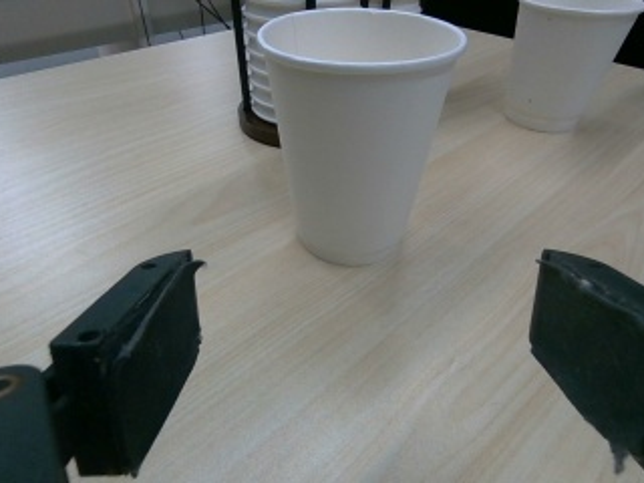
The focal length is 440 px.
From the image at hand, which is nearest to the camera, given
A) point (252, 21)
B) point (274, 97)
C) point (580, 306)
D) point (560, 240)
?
point (580, 306)

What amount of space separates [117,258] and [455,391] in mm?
181

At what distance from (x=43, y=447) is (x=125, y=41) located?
155.4 cm

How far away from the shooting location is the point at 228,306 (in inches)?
8.22

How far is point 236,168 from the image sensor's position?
12.01 inches

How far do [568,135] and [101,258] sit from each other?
0.346m

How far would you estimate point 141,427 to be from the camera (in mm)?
73

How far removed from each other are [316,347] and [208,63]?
38.5 centimetres

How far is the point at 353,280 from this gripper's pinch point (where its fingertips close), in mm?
109

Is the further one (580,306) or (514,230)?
(514,230)

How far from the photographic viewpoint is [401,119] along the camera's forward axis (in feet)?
0.560

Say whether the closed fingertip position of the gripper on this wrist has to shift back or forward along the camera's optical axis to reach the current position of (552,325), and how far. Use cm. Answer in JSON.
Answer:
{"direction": "back", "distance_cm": 2.4}

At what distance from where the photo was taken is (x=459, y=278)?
222mm

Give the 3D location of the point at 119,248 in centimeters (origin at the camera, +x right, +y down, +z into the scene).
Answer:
(-11.1, 0.4, 24.1)

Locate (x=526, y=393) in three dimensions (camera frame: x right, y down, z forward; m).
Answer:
(0.082, 0.061, 0.172)

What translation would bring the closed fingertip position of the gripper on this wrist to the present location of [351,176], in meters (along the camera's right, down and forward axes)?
(0.001, -0.036, 0.076)

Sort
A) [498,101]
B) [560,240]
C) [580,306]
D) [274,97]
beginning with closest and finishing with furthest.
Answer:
[580,306] → [274,97] → [560,240] → [498,101]

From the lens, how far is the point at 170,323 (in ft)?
0.275

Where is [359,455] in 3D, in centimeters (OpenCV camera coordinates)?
(1.3, 7.6, 15.5)

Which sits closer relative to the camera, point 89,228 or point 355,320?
point 355,320

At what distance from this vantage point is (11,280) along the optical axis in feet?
0.726

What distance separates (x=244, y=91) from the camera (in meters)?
0.332

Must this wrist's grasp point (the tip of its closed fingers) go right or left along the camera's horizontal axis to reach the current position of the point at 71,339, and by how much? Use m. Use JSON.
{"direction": "left", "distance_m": 0.048}

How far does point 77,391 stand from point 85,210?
23.4 centimetres

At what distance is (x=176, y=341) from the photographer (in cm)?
8.7

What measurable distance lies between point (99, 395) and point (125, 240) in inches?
7.82

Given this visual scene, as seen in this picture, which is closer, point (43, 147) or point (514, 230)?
point (514, 230)
